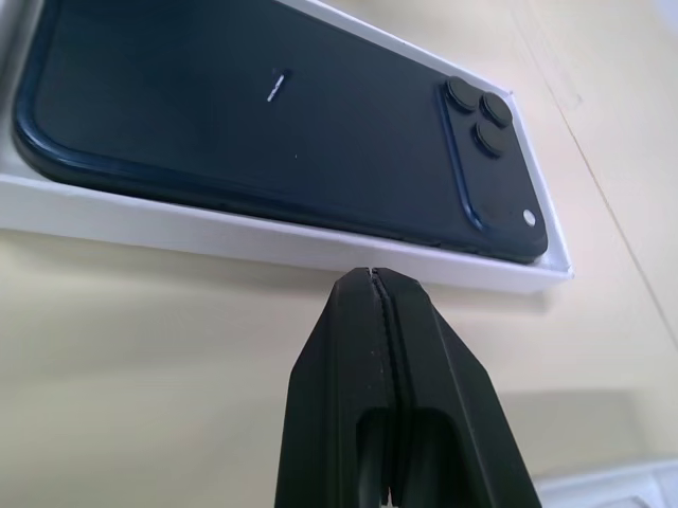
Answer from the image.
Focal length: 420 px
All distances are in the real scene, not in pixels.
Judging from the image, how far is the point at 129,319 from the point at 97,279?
~1.1 cm
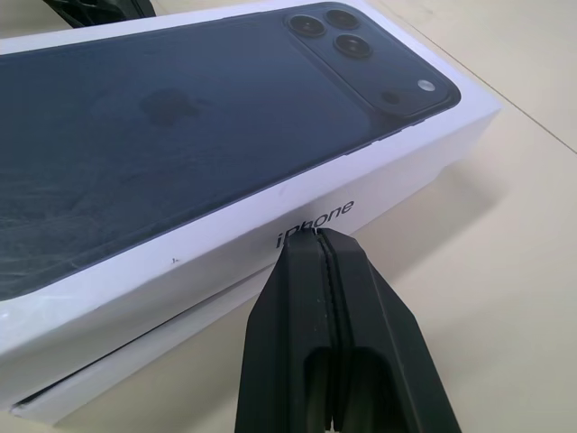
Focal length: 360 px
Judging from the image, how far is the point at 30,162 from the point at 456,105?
~13.0 cm
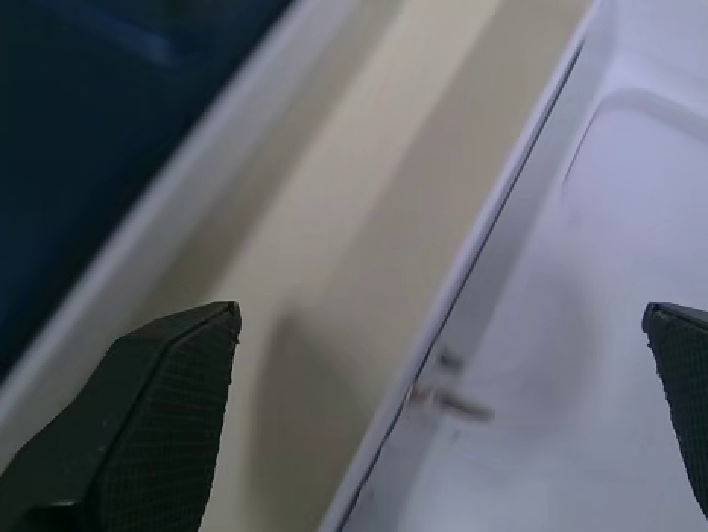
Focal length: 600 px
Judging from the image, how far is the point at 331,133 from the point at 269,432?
~6.2 cm
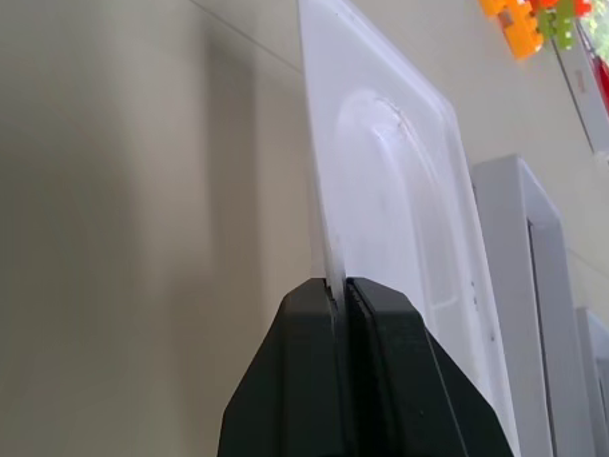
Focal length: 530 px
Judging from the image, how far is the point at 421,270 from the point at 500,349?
~5.1 cm
